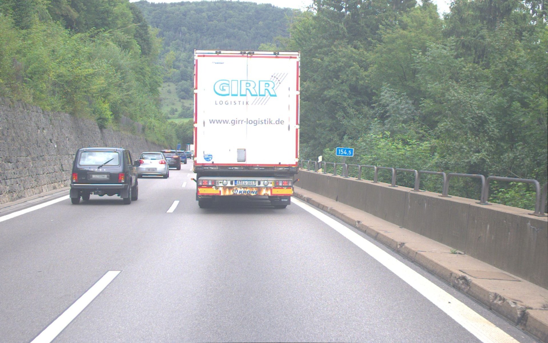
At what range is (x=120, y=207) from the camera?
83.5 feet

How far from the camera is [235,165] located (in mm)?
22855

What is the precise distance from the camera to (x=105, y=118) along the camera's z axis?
5700 cm

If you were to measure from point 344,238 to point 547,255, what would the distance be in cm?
743

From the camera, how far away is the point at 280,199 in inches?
973

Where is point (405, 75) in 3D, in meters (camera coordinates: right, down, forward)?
(8.00, -5.54, 58.92)

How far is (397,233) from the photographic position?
17.0 meters

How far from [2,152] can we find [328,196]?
9.73m

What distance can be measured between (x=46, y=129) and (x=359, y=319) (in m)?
27.6

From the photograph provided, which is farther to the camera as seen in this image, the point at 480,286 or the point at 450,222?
the point at 450,222

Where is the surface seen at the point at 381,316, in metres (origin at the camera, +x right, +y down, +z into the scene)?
(1.03, 1.39, 9.23)

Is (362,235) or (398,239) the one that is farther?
(362,235)

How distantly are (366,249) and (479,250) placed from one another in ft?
8.79

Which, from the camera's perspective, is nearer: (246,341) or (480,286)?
(246,341)

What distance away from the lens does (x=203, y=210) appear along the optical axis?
972 inches

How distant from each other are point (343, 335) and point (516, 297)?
7.07ft

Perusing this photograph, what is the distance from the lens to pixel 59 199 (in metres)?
28.8

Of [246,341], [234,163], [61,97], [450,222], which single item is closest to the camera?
[246,341]

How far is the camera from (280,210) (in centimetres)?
2509

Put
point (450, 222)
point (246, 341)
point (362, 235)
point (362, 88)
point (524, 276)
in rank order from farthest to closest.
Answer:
1. point (362, 88)
2. point (362, 235)
3. point (450, 222)
4. point (524, 276)
5. point (246, 341)

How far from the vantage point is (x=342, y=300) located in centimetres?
1015

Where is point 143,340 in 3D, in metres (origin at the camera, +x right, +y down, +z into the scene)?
(-1.04, 1.38, 7.88)

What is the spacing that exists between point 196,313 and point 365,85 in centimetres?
6510
